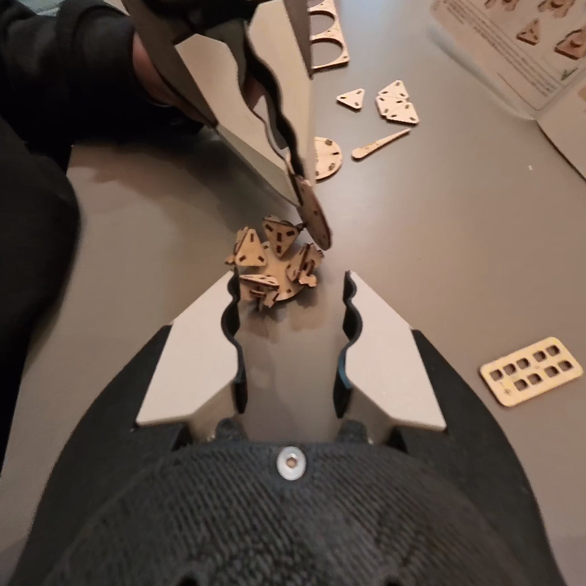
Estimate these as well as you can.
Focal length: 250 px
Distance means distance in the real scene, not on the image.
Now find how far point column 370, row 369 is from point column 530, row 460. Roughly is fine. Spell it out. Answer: Fifteen centimetres.
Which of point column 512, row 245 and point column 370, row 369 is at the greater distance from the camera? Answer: Point column 512, row 245.
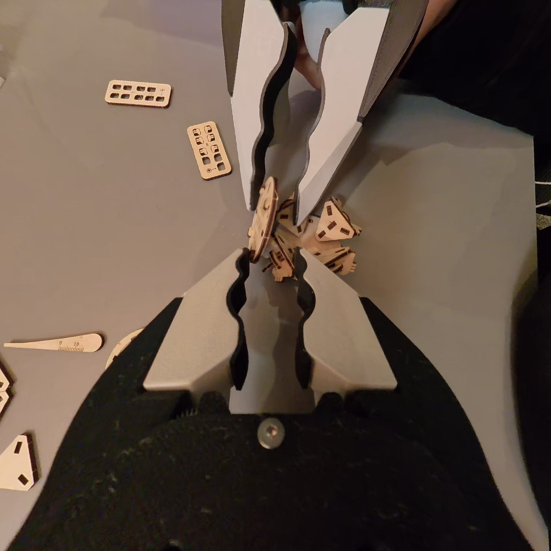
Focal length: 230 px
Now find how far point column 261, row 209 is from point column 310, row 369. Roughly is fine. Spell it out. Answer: Ten centimetres.
